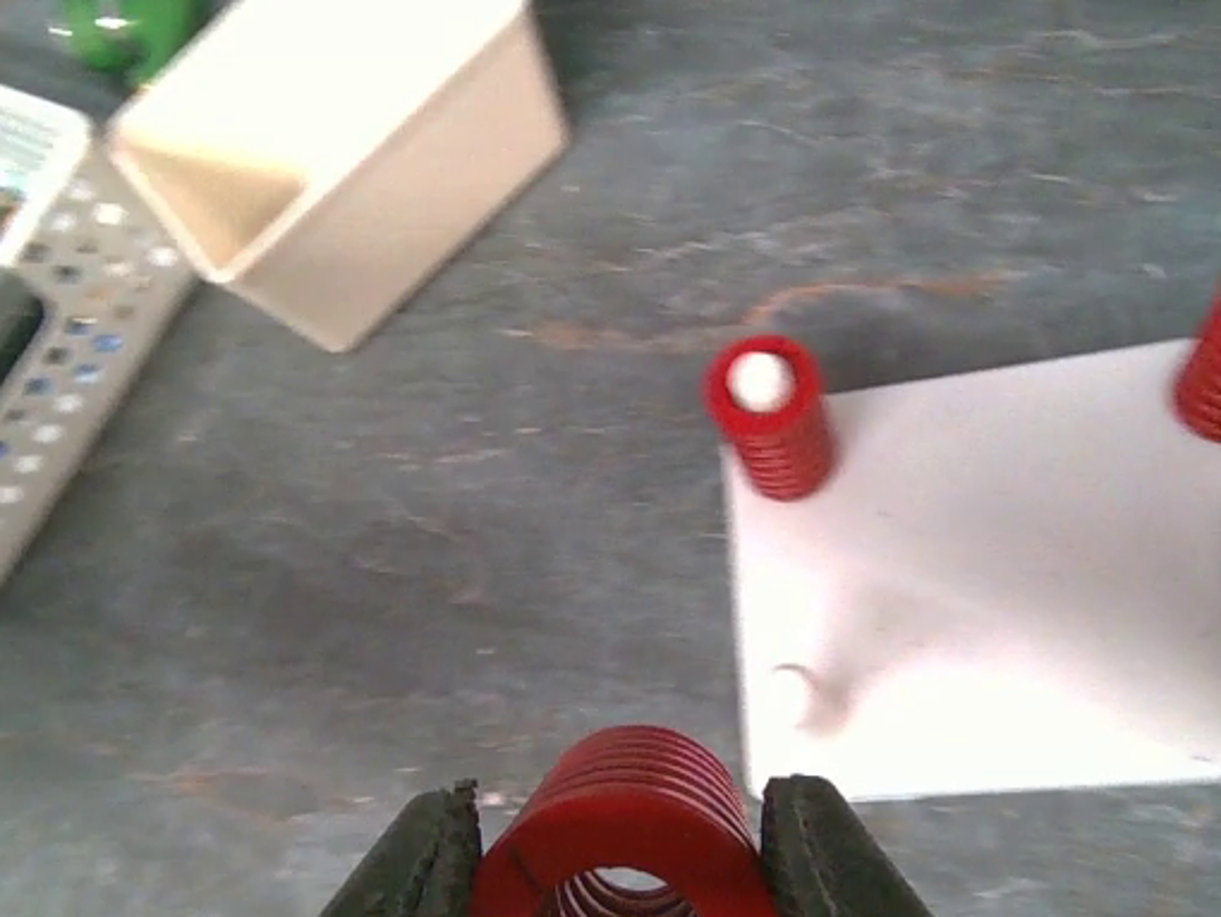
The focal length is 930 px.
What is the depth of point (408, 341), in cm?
36.2
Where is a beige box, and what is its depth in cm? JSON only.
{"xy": [329, 128], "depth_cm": 39.3}
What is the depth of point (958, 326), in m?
0.295
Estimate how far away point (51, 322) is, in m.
0.355
